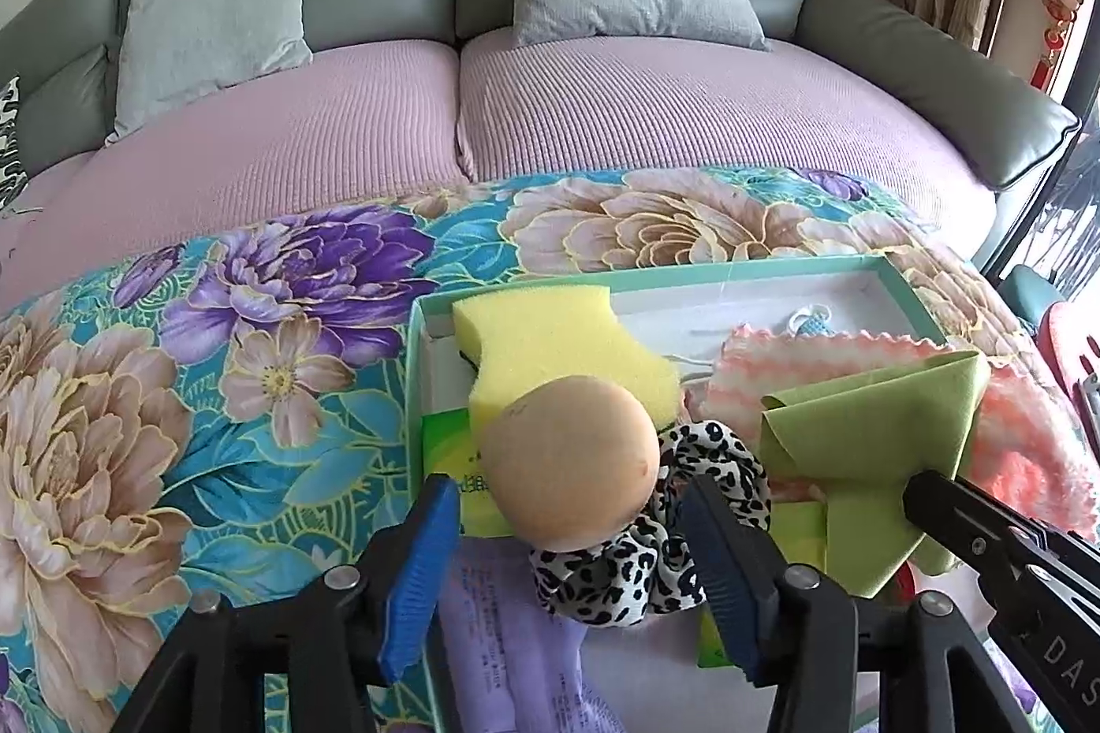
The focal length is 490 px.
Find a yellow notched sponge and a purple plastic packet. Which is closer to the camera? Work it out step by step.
Yellow notched sponge: at (562, 347), depth ≈ 18.4 cm
Purple plastic packet: at (531, 671), depth ≈ 13.1 cm
Comparison: 13.1 < 18.4
Answer: purple plastic packet
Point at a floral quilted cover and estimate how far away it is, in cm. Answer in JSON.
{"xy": [176, 371], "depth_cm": 22.8}
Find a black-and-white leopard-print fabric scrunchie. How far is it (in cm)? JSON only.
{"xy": [649, 568], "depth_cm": 13.4}
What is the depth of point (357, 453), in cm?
21.0
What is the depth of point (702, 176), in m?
0.363
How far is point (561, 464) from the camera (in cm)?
12.4
